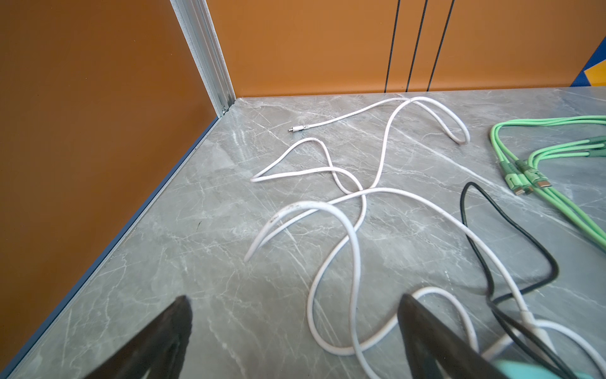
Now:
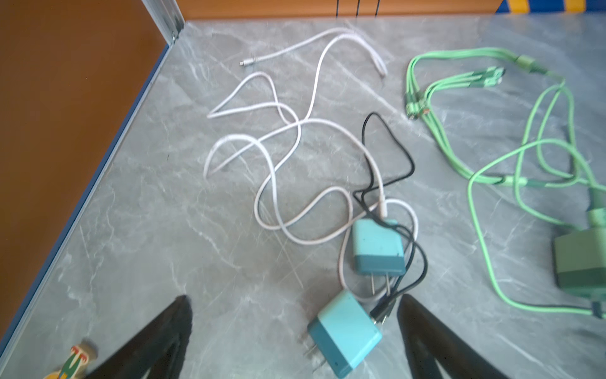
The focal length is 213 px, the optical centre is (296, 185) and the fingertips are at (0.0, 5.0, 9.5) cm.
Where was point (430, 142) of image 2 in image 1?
[566, 227]
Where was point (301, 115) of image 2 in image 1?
[364, 183]
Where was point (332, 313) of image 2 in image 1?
out of view
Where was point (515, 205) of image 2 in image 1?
out of view
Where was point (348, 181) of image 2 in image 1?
[449, 279]
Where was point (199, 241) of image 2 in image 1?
[221, 360]
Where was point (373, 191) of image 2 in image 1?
[504, 302]
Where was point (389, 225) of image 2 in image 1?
out of view
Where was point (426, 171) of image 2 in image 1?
[578, 273]
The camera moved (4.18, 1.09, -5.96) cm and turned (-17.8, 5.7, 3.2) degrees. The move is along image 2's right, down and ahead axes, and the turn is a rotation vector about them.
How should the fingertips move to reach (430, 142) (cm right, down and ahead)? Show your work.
Same point in image 1: (566, 227)
Lens distortion: small
Corrected for the turn = (566, 227) rotated by (17.8, -5.7, -3.2) degrees = (517, 146)
Disparity in x = 517 − 430 = 87 px
Pixels from centre = 517 − 296 = 221 px
Depth = (focal length × move right − pixels from centre × move ahead) / disparity = (213 × 4.18 − 221 × (-5.96)) / 87 = (890.34 − (-1317.16)) / 87 = 2207.5 / 87 = 25.4 cm
Right of the camera ≈ 16.1 cm
Down from the camera ≈ -4.8 cm
From the fingertips = (right, down, depth) − fingertips = (16.1, -4.8, 25.4) − (0.0, 5.0, 9.5) = (16.1, -9.8, 15.9) cm
Would the fingertips close on that exact spot? no
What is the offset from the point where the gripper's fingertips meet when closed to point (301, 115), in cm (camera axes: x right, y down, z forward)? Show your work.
Same point in image 1: (364, 183)
Lens distortion: small
Corrected for the turn = (364, 183) rotated by (17.8, -5.7, -3.2) degrees = (342, 112)
Disparity in x = 342 − 301 = 41 px
Pixels from centre = 342 − 296 = 46 px
Depth = (focal length × move right − pixels from centre × move ahead) / disparity = (213 × 4.18 − 46 × (-5.96)) / 41 = (890.34 − (-274.16)) / 41 = 1164.5 / 41 = 28.4 cm
Right of the camera ≈ 0.6 cm
Down from the camera ≈ -8.8 cm
From the fingertips = (right, down, depth) − fingertips = (0.6, -8.8, 28.4) − (0.0, 5.0, 9.5) = (0.6, -13.8, 18.9) cm
Would the fingertips close on that exact spot? no
